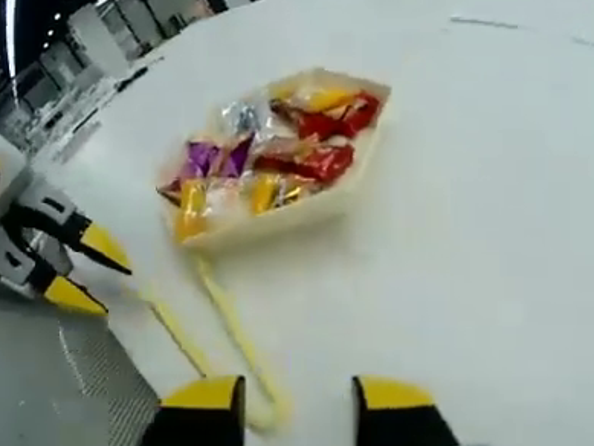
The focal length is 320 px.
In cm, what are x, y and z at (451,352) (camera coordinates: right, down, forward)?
(7.5, 6.2, 13.4)

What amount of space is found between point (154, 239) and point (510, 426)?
11.73 inches

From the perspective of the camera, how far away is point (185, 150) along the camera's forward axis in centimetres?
30.1

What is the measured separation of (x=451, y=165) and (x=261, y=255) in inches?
5.80

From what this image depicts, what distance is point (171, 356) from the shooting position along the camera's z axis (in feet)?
0.617

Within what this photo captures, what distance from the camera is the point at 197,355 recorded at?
0.599 feet

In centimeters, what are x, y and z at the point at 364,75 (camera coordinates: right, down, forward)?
(7.6, -16.9, 33.4)

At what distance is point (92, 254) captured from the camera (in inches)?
8.35

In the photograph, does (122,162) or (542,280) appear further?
(122,162)

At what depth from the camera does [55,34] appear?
12.454ft

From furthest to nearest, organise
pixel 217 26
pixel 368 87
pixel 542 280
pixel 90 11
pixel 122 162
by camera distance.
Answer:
pixel 90 11
pixel 217 26
pixel 122 162
pixel 368 87
pixel 542 280

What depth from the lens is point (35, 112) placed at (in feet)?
13.035

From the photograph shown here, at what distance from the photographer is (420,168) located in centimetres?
21.5

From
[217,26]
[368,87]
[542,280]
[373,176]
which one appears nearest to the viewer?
[542,280]

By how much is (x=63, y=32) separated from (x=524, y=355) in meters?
6.770

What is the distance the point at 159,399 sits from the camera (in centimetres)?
16.8

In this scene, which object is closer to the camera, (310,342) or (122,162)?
(310,342)

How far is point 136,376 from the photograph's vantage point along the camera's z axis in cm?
18.6

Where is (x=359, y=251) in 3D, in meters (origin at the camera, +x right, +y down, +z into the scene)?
(0.038, 0.017, 0.191)

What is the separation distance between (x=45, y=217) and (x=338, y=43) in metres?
0.445

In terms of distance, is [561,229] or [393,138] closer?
[561,229]

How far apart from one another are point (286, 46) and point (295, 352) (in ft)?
1.679

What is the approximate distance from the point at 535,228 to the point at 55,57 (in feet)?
21.762
